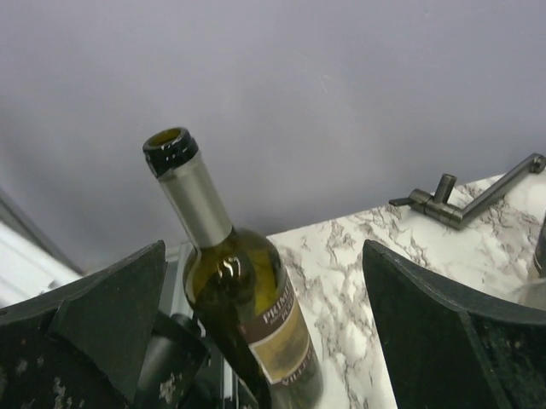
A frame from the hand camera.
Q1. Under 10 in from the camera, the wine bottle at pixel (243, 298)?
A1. yep

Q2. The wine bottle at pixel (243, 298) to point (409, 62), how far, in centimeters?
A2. 38.9 cm

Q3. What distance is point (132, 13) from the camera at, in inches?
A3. 14.9 in

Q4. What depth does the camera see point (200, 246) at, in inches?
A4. 8.6 in

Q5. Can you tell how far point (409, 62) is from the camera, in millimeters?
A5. 440 mm

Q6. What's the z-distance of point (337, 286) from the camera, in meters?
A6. 0.430 m

